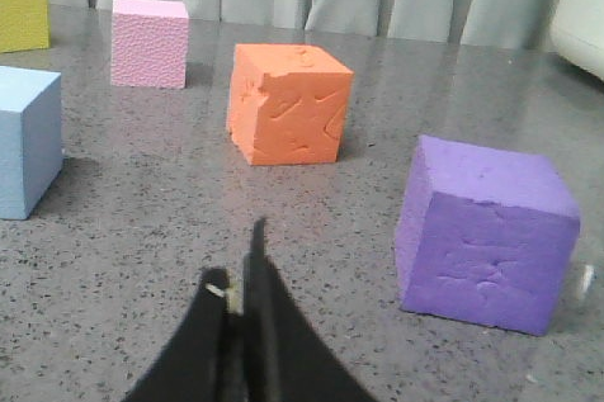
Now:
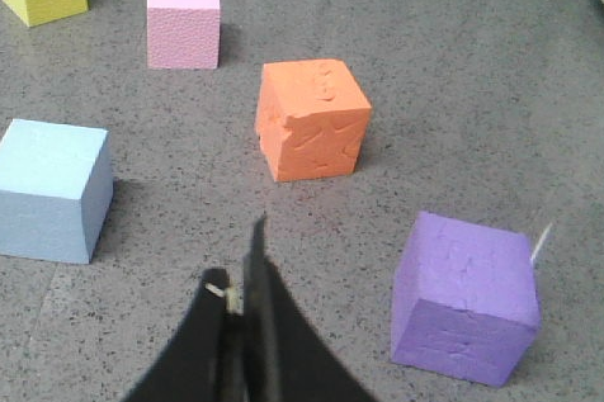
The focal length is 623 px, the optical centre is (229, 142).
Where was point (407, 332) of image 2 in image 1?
[421, 254]
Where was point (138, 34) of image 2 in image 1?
[102, 64]
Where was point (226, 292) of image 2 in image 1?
on the gripper
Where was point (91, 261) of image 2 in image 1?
[29, 218]
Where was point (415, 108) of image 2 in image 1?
[395, 121]
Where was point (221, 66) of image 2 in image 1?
[189, 87]
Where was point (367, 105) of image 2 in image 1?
[349, 72]
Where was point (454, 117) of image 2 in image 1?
[438, 129]
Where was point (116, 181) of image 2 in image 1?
[66, 158]
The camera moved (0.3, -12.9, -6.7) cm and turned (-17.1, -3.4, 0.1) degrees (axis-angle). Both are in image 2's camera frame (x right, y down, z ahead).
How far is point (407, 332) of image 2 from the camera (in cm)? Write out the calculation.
Same point in image 1: (421, 254)
Lens distortion: small
Corrected for the turn = (421, 254) rotated by (17.1, 3.4, -0.1) degrees = (461, 66)
Disparity in y = 66 - 332 = -266 px
Pixels from centre = 66 - 142 = -76 px
Depth = (focal length * move down - pixels from centre * move ahead) / disparity = (623 * (-12.9) - (-76) * (-6.7)) / (-266) = (-8036.7 - 509.2) / (-266) = -8545.9 / (-266) = 32.1 cm
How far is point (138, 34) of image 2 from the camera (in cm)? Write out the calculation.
Same point in image 1: (102, 64)
Lens distortion: small
Corrected for the turn = (102, 64) rotated by (17.1, 3.4, -0.1) degrees = (131, -136)
Disparity in y = -136 - 34 = -170 px
Pixels from centre = -136 - 142 = -278 px
Depth = (focal length * move down - pixels from centre * move ahead) / disparity = (623 * (-12.9) - (-278) * (-6.7)) / (-170) = (-8036.7 - 1862.6) / (-170) = -9899.3 / (-170) = 58.2 cm
